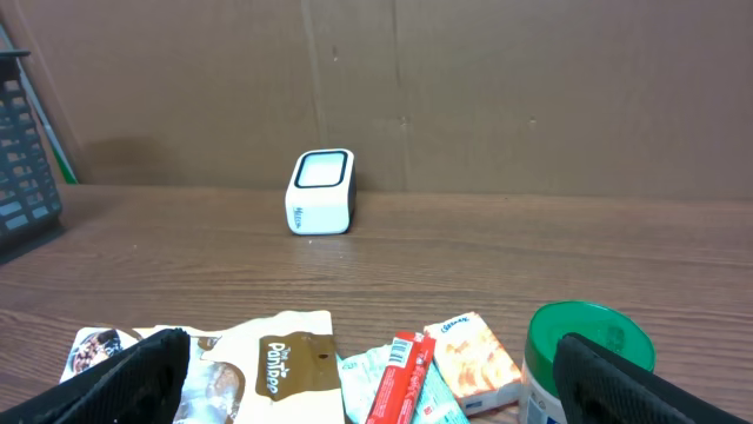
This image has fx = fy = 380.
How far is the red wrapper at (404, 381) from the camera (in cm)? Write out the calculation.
True size ≈ 2.7 cm
Endpoints: (384, 375), (421, 387)
Apparent size = √((421 − 384)² + (387 − 375)²) = 39 px
Distance from the camera = focal length × true size ÷ apparent size = 380 × 2.7 ÷ 39 = 26.3 cm
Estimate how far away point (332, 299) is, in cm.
40.8
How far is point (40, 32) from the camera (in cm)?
76.7
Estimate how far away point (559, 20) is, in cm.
48.6
